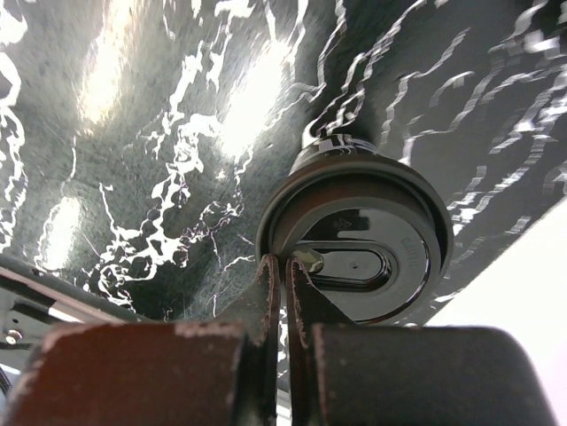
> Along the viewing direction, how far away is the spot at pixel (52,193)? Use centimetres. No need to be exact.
28 centimetres
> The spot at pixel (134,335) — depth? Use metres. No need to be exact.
0.03 metres
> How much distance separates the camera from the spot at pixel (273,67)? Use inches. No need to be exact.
9 inches
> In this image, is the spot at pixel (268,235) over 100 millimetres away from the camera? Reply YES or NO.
YES
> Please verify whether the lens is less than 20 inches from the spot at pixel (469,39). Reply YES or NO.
YES
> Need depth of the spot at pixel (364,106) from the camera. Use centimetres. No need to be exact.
23 centimetres
